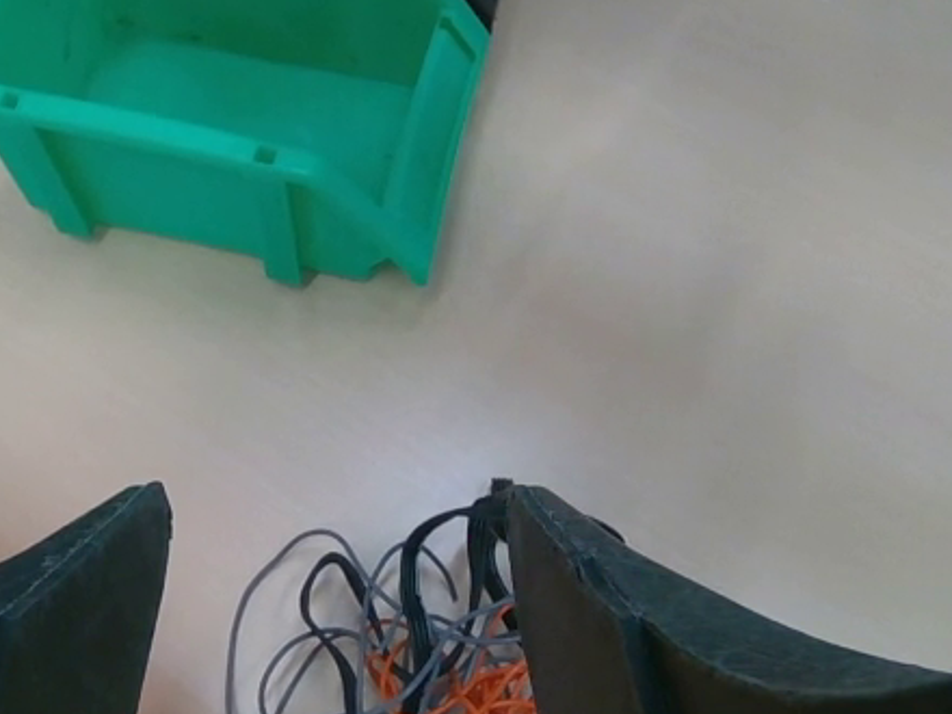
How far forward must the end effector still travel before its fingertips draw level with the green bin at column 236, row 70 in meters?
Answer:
About 0.274 m.
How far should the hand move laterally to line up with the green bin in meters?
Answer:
About 0.053 m left, I think.
